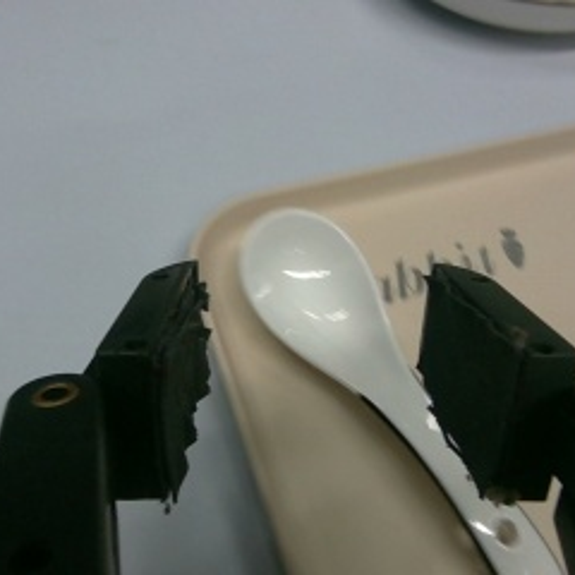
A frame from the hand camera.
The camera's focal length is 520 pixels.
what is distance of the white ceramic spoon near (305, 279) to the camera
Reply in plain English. The distance between the camera and the white ceramic spoon near (305, 279) comes out to 18.2 cm.
